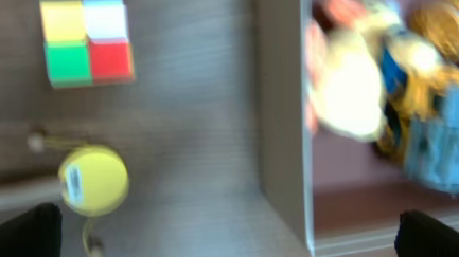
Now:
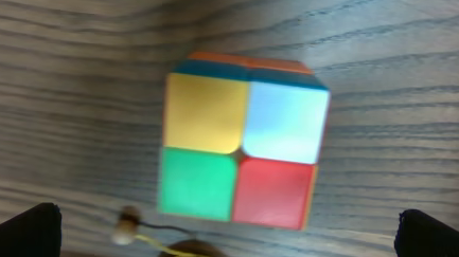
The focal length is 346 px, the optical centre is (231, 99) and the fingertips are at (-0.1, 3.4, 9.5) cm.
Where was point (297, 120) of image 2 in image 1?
[111, 16]
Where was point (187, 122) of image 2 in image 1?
[55, 27]
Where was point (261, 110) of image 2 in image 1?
[92, 14]
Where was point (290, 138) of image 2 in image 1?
[110, 26]
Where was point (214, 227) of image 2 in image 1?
[97, 125]
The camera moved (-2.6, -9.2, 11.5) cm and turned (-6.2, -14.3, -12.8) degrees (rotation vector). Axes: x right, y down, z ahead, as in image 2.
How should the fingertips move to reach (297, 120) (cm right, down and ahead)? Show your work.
Same point in image 1: (111, 16)
Lens distortion: small
Without the rotation = (111, 16) rotated by (6.2, 14.3, 12.8) degrees = (224, -35)
Shift in y = -35 - 120 = -155 px
Pixels from centre = -35 - 99 = -134 px
Depth = (focal length · move down - pixels from centre · move ahead) / shift = (346 · (-9.2) - (-134) · 11.5) / (-155) = (-3183.2 - (-1541)) / (-155) = -1642.2 / (-155) = 10.6 cm
Right of the camera = (x - centre x) · depth / focal length = (297 - 231) · 10.6 / 346 = 2.0 cm
Down from the camera = (y - centre y) · depth / focal length = (120 - 99) · 10.6 / 346 = 0.6 cm
From the fingertips = (right, down, depth) - fingertips = (2.0, 0.6, 10.6) - (-0.1, 3.4, 9.5) = (2.1, -2.8, 1.1) cm
If I closed now, would that point be between the fingertips? no
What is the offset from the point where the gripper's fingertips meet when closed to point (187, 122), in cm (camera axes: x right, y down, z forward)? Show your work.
Same point in image 1: (55, 27)
Lens distortion: small
Without the rotation = (55, 27) rotated by (6.2, 14.3, 12.8) degrees = (171, -32)
Shift in y = -32 - 122 = -154 px
Pixels from centre = -32 - 99 = -131 px
Depth = (focal length · move down - pixels from centre · move ahead) / shift = (346 · (-9.2) - (-131) · 11.5) / (-154) = (-3183.2 - (-1506.5)) / (-154) = -1676.7 / (-154) = 10.9 cm
Right of the camera = (x - centre x) · depth / focal length = (187 - 231) · 10.9 / 346 = -1.4 cm
Down from the camera = (y - centre y) · depth / focal length = (122 - 99) · 10.9 / 346 = 0.7 cm
From the fingertips = (right, down, depth) - fingertips = (-1.4, 0.7, 10.9) - (-0.1, 3.4, 9.5) = (-1.3, -2.7, 1.4) cm
If I closed now, would that point be between the fingertips? no
